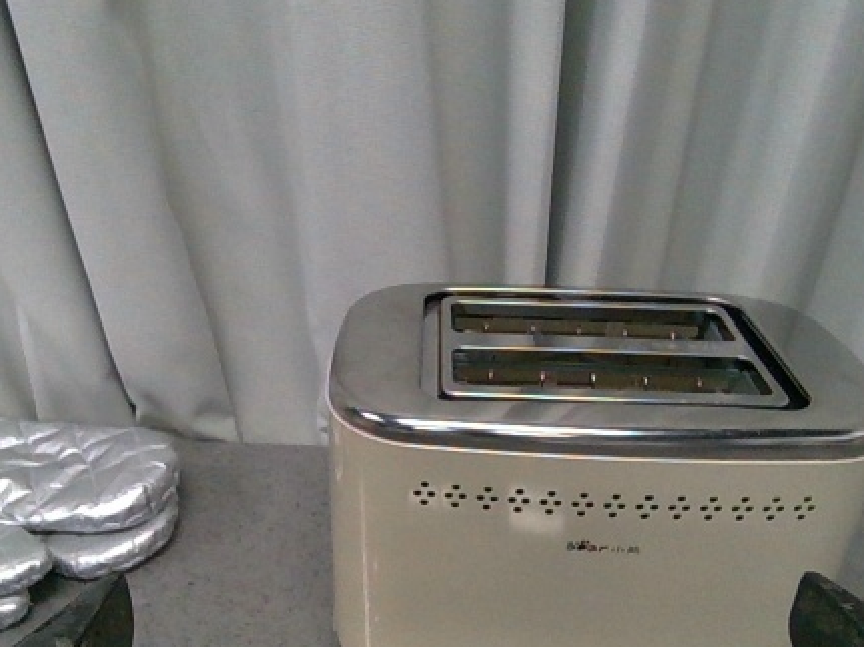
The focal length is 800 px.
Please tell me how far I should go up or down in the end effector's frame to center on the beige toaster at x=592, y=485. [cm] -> down: 12.2 cm
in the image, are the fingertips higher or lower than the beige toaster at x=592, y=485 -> lower
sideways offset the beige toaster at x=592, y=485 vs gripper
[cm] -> right: 7.8 cm
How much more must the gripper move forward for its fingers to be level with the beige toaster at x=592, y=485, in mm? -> about 196 mm
